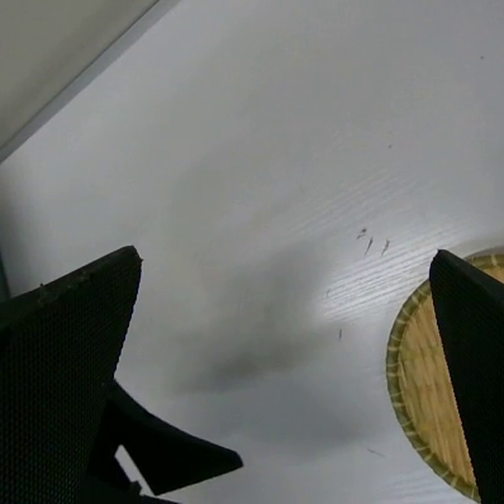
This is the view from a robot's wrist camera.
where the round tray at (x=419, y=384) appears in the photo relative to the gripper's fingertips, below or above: below
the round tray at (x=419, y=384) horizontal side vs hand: right
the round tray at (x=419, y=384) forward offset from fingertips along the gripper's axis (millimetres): 50
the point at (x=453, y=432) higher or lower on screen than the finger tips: lower
